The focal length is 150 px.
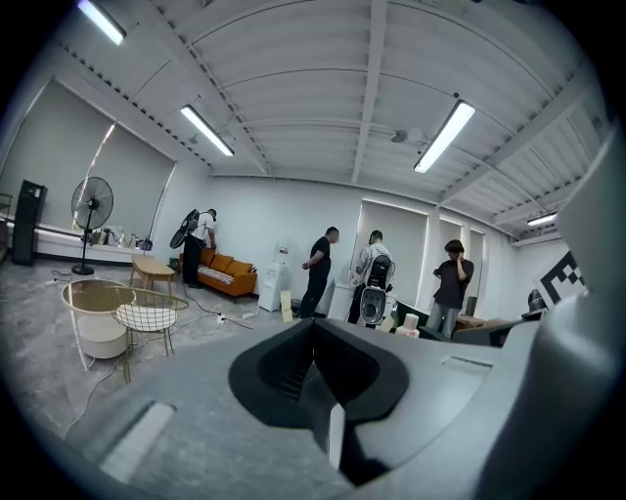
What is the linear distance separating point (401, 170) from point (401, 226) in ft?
3.869

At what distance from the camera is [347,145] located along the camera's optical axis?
2.065 m

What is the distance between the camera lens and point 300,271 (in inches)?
115.28

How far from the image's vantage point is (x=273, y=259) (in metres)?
2.770

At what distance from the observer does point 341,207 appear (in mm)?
3012

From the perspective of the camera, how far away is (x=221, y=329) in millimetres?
1479

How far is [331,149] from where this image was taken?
224.8 cm

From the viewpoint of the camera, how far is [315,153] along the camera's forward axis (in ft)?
8.015

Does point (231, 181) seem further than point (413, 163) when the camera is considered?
Yes

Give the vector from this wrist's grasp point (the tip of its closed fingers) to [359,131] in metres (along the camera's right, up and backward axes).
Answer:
(0.669, 1.708, -1.604)

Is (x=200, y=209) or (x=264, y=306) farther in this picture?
(x=200, y=209)

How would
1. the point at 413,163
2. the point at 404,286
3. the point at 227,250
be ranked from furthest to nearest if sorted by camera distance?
the point at 227,250 → the point at 404,286 → the point at 413,163

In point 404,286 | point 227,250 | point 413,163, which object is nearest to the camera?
point 413,163

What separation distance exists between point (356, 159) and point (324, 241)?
1439mm

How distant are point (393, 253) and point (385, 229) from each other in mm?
523

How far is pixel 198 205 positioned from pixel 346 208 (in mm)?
3915

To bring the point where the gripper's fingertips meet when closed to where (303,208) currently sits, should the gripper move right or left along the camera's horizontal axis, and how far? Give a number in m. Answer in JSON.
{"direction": "left", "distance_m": 0.177}

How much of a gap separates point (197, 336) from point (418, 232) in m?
4.118

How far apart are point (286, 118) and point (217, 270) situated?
308.7 cm

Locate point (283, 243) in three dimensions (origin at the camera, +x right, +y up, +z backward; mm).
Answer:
(-528, 80, -2709)

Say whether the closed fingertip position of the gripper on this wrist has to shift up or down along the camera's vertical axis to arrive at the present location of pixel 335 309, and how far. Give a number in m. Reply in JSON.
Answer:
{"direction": "down", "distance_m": 0.933}

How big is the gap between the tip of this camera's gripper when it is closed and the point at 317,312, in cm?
290.7

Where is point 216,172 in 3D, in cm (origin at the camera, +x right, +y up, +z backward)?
(-263.6, 210.8, -342.9)

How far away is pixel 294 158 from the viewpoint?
106.42 inches

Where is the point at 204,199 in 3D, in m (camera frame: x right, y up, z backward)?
(-2.988, 1.357, -3.508)

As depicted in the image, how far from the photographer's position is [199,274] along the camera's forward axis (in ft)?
8.196

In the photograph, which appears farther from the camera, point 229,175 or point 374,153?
point 229,175
